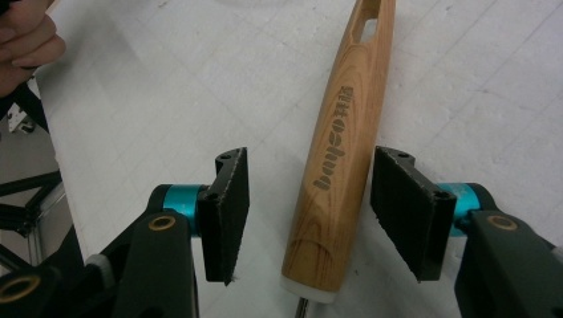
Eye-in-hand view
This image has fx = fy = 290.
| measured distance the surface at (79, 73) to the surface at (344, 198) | 0.28 metres |
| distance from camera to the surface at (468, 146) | 0.10 metres |
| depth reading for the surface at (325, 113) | 0.11 metres |
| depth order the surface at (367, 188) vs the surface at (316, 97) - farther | the surface at (316, 97) |
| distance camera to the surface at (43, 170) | 1.23 metres |
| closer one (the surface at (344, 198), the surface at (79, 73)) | the surface at (344, 198) |
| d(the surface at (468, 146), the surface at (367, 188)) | 0.04 metres |
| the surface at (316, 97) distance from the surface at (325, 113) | 0.03 metres |
